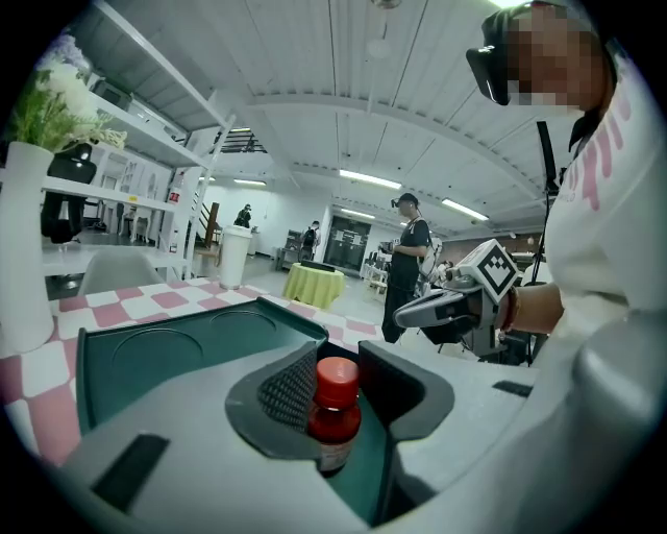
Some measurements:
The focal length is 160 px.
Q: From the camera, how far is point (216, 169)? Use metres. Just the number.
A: 4.158
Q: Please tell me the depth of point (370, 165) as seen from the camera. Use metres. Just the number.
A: 3.005
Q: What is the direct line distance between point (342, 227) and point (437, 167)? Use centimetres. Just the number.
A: 296.6
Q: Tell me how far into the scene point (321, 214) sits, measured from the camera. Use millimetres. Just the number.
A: 4394
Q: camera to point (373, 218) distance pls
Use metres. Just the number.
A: 4.676
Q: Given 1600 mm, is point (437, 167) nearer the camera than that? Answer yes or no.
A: no
